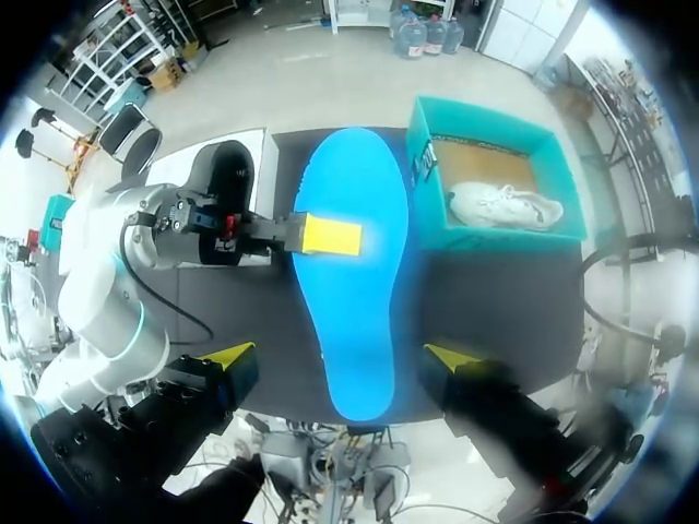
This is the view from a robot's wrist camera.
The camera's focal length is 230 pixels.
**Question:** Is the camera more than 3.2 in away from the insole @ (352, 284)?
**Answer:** yes

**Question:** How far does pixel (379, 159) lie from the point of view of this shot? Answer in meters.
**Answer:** 0.168 m

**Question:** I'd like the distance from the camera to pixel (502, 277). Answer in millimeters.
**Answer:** 444 mm

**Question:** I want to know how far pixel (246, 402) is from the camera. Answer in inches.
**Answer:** 17.7 in

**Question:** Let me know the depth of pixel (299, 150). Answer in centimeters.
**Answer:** 51.3 cm

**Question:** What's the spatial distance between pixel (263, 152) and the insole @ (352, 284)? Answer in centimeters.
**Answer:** 38.9 cm

